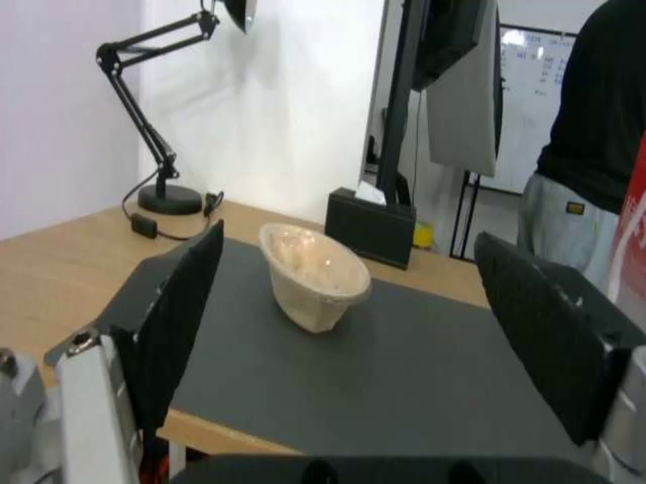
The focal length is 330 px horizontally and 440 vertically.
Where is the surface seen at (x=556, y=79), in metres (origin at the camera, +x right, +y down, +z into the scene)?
(1.779, -0.934, 2.454)

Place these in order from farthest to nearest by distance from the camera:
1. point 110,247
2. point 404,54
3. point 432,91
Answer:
point 432,91 → point 404,54 → point 110,247

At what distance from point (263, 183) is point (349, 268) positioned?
1.697ft

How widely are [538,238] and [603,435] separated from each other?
140.1 cm

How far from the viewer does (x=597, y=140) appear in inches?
42.99

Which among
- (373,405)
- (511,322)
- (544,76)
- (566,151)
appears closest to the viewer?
(511,322)

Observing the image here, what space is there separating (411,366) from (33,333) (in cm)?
44.2

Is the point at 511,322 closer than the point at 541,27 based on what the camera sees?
Yes

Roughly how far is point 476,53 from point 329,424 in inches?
70.45

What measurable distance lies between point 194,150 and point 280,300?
66.3cm

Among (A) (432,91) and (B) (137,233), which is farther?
(A) (432,91)

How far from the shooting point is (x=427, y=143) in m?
2.936

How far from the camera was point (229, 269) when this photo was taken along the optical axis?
1.855 ft

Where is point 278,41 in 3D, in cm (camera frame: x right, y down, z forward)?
(-11.9, -41.0, 88.1)

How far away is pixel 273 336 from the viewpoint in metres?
0.430

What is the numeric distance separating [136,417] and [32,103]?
0.888 meters

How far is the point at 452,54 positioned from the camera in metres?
0.859

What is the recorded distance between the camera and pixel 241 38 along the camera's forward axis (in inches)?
35.31

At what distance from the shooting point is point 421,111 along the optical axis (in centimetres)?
292.1

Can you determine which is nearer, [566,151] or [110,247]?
[110,247]

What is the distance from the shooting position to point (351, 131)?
2.904 feet

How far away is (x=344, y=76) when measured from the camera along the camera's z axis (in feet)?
2.840

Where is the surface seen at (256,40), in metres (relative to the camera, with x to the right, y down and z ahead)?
(-0.181, -0.417, 0.890)
